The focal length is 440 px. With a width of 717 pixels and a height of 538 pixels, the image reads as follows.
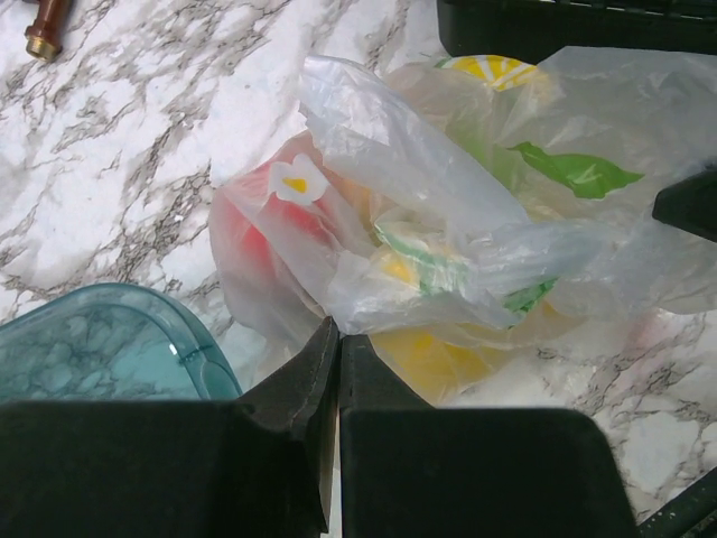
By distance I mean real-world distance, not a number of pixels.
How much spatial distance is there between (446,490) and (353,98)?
132 mm

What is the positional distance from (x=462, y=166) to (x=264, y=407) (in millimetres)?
99

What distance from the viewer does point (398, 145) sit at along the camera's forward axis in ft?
0.453

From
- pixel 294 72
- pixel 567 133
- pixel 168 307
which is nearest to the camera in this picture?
pixel 567 133

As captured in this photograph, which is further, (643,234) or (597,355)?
(597,355)

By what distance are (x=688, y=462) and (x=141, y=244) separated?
45.1 cm

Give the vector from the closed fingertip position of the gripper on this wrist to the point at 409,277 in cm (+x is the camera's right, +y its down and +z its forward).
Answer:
(2.1, -1.8, -1.5)

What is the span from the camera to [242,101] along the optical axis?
15.13 inches

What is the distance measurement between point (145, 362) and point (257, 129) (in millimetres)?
221

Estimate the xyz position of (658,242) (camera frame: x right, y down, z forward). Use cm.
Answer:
(12.1, -1.3, 17.7)

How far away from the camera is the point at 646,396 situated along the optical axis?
0.995ft

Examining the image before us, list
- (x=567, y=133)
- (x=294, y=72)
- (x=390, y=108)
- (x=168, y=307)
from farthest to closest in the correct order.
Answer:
(x=294, y=72) → (x=168, y=307) → (x=567, y=133) → (x=390, y=108)

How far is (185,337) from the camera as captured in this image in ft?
0.903

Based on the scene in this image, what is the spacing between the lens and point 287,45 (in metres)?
0.384

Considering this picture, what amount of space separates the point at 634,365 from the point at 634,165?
191mm

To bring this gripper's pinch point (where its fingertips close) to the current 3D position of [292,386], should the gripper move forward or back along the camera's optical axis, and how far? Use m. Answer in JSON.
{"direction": "back", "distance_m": 0.061}

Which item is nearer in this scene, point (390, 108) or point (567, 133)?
point (390, 108)

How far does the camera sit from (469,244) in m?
0.135

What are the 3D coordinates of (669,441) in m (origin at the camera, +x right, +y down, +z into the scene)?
(0.211, 0.114, 0.298)

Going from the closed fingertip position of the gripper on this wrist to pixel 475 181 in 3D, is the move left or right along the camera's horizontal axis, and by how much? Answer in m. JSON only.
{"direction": "right", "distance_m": 0.043}

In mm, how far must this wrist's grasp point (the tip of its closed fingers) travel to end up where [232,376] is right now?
164

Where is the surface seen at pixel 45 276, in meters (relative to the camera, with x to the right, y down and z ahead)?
(-0.288, 0.002, 0.396)

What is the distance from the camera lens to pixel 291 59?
1.251ft

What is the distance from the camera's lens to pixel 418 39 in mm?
364

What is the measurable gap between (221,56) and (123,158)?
0.128 m

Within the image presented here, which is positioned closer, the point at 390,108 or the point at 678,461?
the point at 390,108

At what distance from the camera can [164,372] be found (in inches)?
14.35
